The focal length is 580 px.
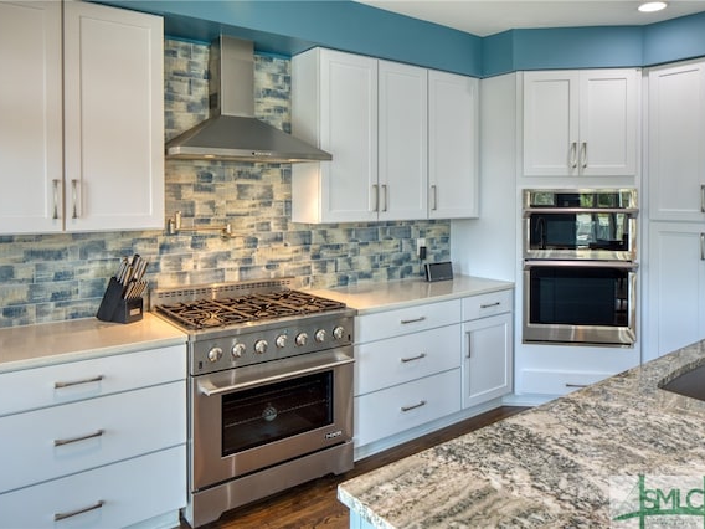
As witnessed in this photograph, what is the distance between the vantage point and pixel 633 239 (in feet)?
12.3

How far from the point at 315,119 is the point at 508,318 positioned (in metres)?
1.84

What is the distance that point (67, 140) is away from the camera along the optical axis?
7.72 feet

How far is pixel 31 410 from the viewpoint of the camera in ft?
6.78

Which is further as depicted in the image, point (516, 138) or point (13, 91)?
point (516, 138)

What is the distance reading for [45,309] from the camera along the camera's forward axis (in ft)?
8.62

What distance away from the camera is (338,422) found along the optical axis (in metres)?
2.93

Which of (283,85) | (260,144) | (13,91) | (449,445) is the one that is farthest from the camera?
(283,85)

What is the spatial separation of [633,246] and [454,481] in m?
3.12

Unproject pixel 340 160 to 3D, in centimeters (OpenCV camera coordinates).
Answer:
(-7, -58, 325)

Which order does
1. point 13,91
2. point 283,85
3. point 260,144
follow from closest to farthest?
point 13,91 < point 260,144 < point 283,85

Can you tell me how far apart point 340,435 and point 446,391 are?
86 centimetres

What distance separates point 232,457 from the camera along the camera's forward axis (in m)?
2.55

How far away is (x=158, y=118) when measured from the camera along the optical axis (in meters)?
2.60

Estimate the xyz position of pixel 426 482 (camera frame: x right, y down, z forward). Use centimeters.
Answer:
(14, 42, 112)

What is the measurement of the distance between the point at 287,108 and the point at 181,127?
2.20 ft

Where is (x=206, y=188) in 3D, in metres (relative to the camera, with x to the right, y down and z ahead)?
(-0.78, -0.41, 3.07)

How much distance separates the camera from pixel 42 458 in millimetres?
2103

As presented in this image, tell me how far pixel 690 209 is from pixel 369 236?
1.96 metres

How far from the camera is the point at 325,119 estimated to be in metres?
3.17

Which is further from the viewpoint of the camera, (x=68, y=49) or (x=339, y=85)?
(x=339, y=85)

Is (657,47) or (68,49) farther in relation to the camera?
(657,47)

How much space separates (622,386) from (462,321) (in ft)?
6.19
